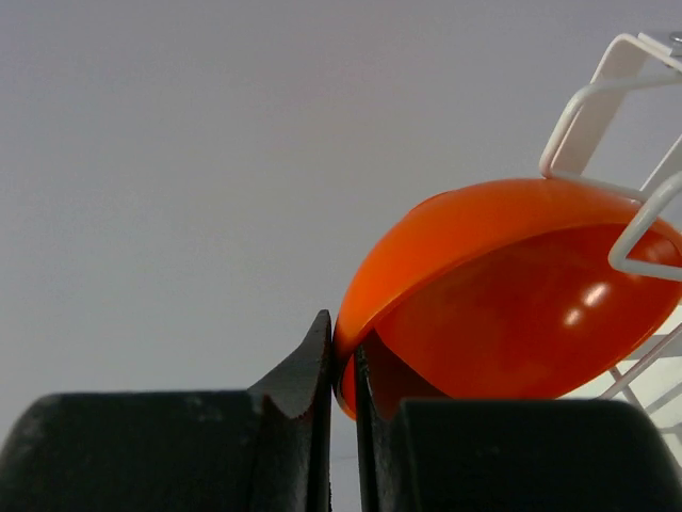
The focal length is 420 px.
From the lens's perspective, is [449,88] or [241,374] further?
[241,374]

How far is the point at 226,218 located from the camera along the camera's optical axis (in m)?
0.40

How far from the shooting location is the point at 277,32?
0.33 metres

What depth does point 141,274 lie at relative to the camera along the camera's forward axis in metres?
0.41

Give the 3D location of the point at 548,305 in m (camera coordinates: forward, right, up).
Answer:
(0.173, 0.082, -0.018)

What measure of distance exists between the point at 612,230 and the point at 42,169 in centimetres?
41.0

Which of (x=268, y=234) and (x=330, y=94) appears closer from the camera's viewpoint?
(x=330, y=94)

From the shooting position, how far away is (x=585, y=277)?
6.38 inches

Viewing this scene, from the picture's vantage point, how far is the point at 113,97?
1.080 feet

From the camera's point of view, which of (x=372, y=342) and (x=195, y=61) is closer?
(x=372, y=342)

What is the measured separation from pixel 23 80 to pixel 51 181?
0.08 m

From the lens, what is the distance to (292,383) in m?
0.08

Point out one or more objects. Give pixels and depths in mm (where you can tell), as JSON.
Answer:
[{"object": "rack wire", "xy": [581, 112]}, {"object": "orange bowl", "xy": [512, 288], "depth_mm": 174}]

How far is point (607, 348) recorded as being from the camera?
6.44 inches

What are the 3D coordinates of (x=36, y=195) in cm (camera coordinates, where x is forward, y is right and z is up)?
(35.9, -27.1, 5.8)

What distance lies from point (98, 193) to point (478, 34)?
359mm

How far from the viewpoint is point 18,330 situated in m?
0.43

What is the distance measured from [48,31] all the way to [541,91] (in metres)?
0.41
